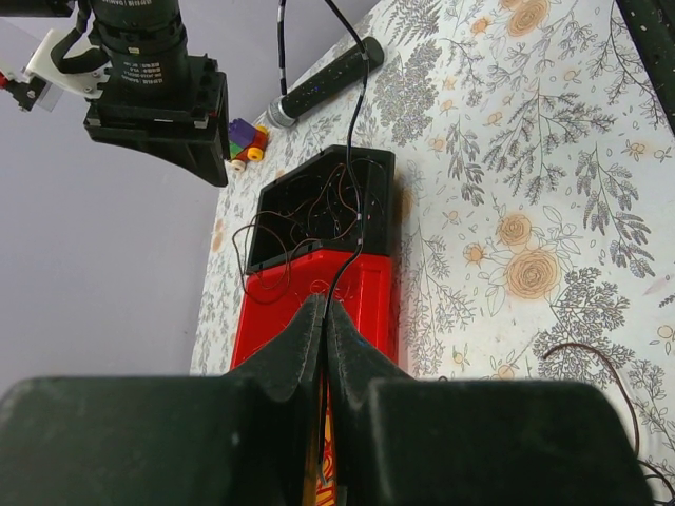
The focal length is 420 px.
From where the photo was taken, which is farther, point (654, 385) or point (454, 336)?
point (454, 336)

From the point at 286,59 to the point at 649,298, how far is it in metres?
0.70

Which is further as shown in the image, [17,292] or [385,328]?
[17,292]

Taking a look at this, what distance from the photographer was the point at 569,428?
1.23 inches

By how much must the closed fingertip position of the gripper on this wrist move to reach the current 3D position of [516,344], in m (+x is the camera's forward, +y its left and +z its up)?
(0.158, -0.141, -0.047)

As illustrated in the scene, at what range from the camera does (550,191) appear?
324mm

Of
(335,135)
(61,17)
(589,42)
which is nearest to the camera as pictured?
(61,17)

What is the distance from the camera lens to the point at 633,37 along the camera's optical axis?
31.3cm

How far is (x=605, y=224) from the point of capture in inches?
11.27

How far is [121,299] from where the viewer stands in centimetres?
70.1

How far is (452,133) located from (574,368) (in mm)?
253

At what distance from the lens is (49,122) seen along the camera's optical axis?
0.71 m

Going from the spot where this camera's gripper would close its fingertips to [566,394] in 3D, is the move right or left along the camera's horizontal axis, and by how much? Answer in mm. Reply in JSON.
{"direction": "right", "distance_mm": 21}

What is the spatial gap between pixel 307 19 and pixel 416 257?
20.08 inches

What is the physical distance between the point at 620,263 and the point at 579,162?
8.7cm

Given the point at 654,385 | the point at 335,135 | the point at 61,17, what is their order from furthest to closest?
the point at 335,135 → the point at 61,17 → the point at 654,385

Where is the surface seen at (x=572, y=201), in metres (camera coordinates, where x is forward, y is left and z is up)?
(0.308, -0.183, 0.041)

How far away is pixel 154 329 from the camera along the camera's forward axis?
719 mm

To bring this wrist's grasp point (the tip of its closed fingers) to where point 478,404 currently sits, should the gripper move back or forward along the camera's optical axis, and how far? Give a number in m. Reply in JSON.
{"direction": "back", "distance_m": 0.117}

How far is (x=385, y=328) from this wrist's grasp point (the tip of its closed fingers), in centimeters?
23.4

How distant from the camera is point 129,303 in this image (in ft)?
2.32

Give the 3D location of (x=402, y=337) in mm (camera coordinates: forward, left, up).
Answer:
(390, -69, -76)

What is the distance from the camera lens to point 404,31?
0.55m

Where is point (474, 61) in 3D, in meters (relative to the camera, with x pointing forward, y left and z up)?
(0.432, -0.152, 0.205)

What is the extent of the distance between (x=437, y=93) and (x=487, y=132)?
0.10 m

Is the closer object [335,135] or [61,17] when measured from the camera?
[61,17]

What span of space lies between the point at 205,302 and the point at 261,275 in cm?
33.2
